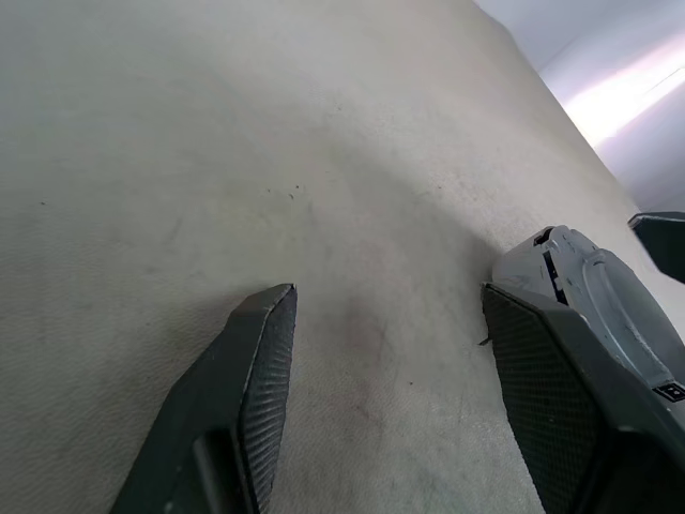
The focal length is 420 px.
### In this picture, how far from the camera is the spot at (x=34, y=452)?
Its depth is about 6.6 centimetres.

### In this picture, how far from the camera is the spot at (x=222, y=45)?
Its depth is about 15.6 centimetres.

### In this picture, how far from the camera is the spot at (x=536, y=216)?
Its depth is about 27.4 centimetres.

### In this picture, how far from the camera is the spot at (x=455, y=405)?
Its depth is about 12.7 centimetres.

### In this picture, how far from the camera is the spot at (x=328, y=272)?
Its depth is about 12.5 centimetres.

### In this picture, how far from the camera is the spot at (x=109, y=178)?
Its depth is about 10.0 centimetres.

